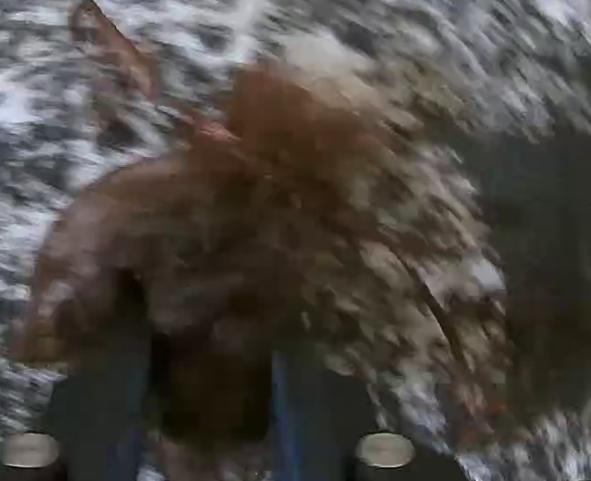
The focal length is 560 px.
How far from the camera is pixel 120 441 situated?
78mm

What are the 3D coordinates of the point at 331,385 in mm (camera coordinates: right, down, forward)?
(6, 24, 97)

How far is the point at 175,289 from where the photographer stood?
108 millimetres

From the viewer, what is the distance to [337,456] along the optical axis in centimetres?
8.1

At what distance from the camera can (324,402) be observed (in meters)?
0.09

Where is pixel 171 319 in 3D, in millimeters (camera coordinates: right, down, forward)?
(-22, 15, 106)

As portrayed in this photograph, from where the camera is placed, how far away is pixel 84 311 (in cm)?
11.0

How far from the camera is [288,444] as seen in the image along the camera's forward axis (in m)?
0.08

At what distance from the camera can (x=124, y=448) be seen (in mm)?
77

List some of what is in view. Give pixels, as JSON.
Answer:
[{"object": "brown sheer pouch", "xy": [242, 198]}, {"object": "thin brown tie", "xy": [129, 60]}]

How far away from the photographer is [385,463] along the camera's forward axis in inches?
3.03
